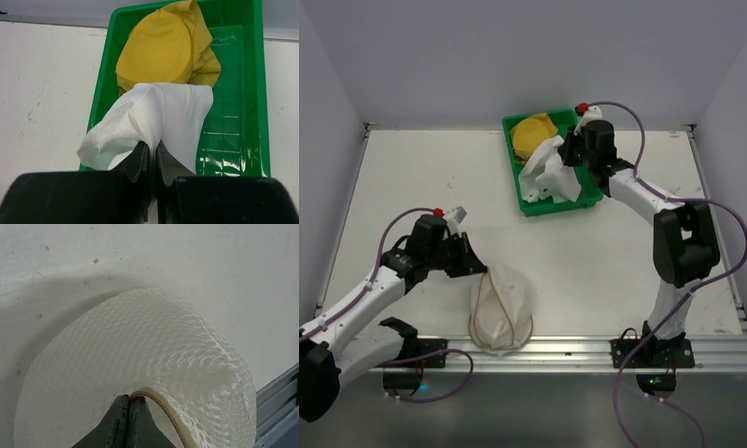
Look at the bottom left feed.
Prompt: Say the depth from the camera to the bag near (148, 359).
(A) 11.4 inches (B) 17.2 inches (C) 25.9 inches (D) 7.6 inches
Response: D

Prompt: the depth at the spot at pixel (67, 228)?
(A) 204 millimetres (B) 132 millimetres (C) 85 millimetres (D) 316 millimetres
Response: A

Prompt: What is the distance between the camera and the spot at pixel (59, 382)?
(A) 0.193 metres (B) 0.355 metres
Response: A

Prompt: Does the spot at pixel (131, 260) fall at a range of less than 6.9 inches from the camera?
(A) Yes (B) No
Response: B

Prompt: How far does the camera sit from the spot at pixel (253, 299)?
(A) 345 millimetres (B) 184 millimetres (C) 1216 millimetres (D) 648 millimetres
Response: A

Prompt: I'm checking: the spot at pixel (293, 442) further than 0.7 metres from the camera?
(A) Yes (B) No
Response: B

